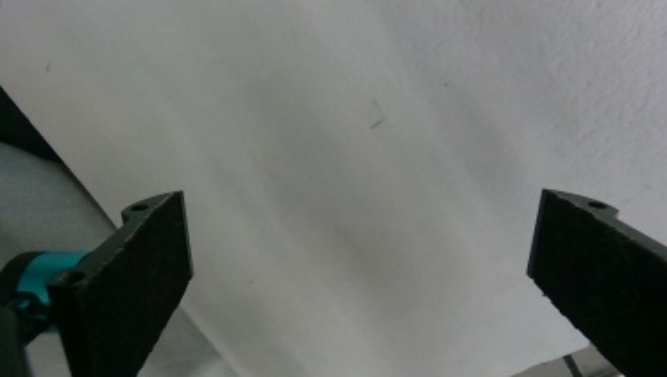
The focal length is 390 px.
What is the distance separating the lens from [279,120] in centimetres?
12.5

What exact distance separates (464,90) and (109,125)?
0.116 m

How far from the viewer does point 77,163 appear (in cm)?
13.2

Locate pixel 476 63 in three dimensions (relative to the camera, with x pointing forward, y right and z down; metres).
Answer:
(0.118, 0.043, -0.037)

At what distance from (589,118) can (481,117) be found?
32 mm

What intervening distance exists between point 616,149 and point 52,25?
0.181 m

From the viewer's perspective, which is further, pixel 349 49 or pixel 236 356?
pixel 236 356

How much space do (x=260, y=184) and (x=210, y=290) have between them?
0.151ft

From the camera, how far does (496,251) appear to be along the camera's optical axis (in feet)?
0.433

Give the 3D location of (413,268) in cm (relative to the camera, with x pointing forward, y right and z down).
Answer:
(13.5, 2.8, 2.8)

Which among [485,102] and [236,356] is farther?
[236,356]

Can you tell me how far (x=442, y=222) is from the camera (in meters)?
0.131

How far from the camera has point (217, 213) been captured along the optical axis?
134mm

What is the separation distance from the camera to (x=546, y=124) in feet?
0.397

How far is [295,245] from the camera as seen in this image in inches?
5.35

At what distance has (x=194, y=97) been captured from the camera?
0.124 meters

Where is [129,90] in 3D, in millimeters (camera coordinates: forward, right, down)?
(125, -67, -32)

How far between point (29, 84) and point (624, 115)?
0.190m

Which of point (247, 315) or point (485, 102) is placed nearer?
point (485, 102)

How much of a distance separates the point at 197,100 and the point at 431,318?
11.0 centimetres

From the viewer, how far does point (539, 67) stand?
11.7 cm
